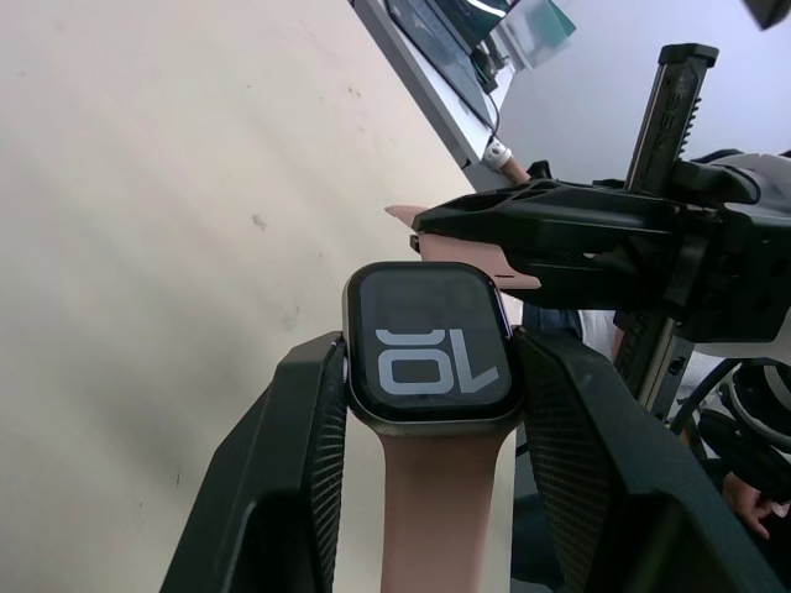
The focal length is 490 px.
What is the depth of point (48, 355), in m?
0.136
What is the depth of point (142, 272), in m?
0.170
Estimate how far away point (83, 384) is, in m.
0.140
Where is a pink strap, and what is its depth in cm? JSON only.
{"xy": [438, 476], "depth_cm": 9.3}
